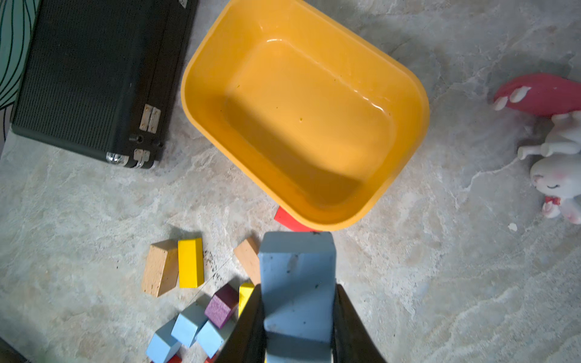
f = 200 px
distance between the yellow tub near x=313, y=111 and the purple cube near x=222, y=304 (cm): 25
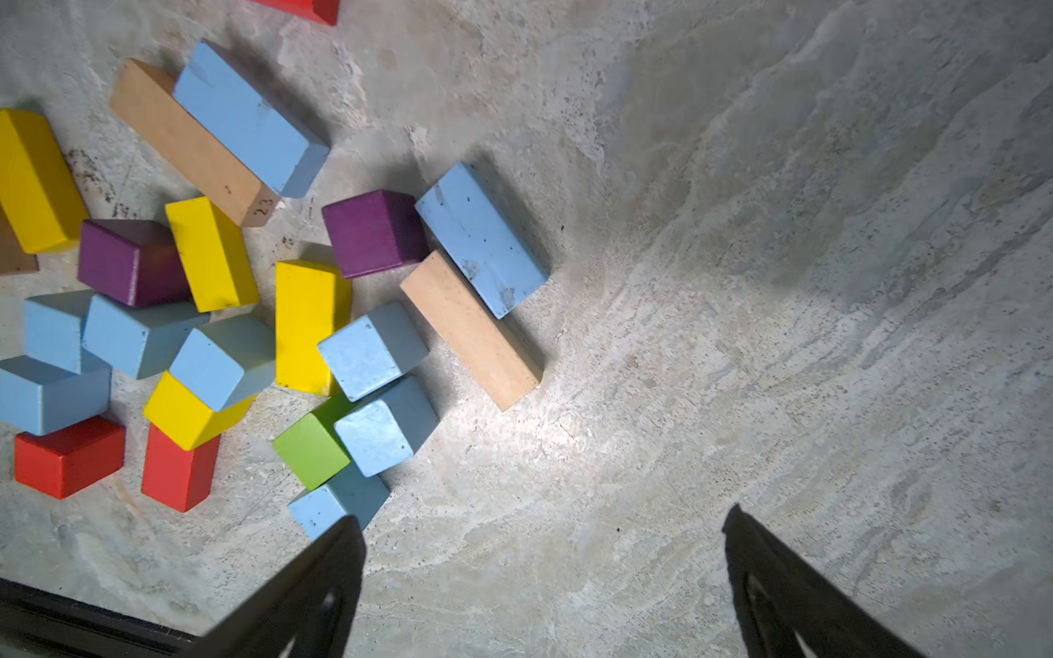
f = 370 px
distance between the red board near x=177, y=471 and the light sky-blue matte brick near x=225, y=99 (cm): 19
